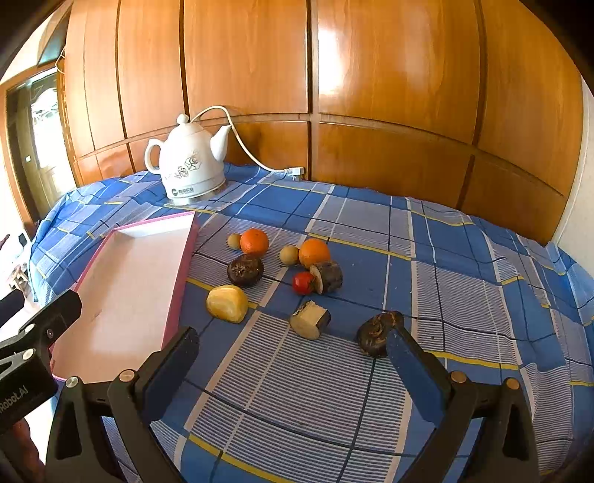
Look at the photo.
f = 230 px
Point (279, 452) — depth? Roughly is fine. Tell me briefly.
Around 0.13 m.
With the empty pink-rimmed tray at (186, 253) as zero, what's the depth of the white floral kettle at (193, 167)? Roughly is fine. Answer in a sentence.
My estimate is 0.13 m.
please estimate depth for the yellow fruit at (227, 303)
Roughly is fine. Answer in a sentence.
That's 0.22 m.
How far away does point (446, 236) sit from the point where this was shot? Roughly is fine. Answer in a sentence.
It's about 0.35 m away.
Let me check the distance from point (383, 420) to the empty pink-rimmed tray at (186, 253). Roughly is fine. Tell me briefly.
0.30 m
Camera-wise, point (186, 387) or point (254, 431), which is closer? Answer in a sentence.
Point (254, 431) is closer to the camera.
